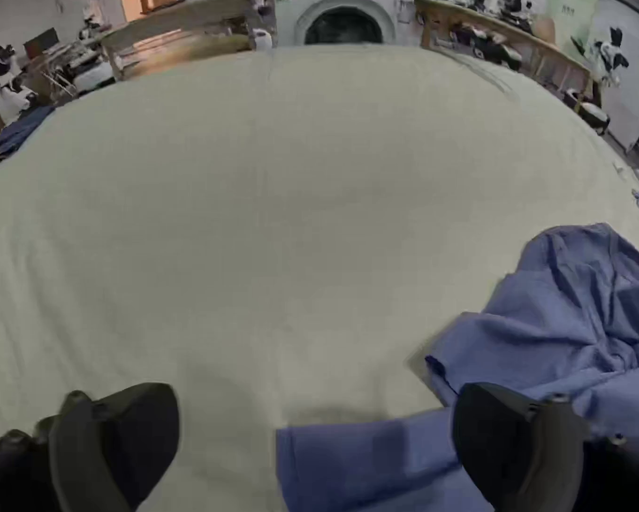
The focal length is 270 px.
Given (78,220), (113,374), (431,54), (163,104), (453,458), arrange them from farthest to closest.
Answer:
(431,54), (163,104), (78,220), (113,374), (453,458)

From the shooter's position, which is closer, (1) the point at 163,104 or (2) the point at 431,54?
(1) the point at 163,104

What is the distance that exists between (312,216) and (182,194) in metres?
0.132

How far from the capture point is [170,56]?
110.9 cm

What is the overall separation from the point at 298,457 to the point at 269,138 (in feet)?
0.995

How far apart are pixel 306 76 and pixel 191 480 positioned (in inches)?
21.84

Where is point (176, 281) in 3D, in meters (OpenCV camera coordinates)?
(-0.109, 0.019, 0.184)

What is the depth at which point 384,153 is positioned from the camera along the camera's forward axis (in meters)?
0.276

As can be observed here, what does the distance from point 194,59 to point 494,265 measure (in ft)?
4.775

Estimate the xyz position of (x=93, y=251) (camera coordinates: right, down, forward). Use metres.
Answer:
(-0.216, -0.005, 0.195)

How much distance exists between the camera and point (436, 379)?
0.142 meters

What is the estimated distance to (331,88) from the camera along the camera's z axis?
0.379m

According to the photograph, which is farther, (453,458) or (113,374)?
(113,374)

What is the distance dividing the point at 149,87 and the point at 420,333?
2.233 ft

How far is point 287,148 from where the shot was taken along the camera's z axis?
0.906 feet

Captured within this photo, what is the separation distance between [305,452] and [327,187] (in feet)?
0.687

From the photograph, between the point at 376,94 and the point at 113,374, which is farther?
the point at 376,94

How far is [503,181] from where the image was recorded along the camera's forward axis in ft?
0.870

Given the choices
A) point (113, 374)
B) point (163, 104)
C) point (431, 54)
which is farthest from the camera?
point (431, 54)

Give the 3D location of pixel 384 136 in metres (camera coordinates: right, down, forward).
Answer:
(0.079, -0.144, 0.297)

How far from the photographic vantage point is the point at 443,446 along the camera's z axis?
119 mm

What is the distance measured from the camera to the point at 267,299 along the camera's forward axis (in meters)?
0.179

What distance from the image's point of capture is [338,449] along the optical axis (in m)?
0.121
